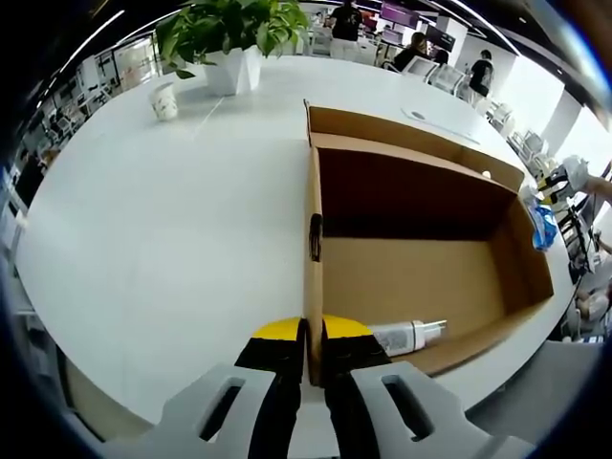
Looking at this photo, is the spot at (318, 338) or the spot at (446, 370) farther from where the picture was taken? spot at (446, 370)
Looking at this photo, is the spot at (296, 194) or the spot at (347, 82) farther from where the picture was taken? spot at (347, 82)
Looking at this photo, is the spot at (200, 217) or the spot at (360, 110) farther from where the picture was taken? spot at (360, 110)
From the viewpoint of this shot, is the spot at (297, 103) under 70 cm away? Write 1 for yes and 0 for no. 1
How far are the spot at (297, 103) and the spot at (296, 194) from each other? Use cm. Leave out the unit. 26.0
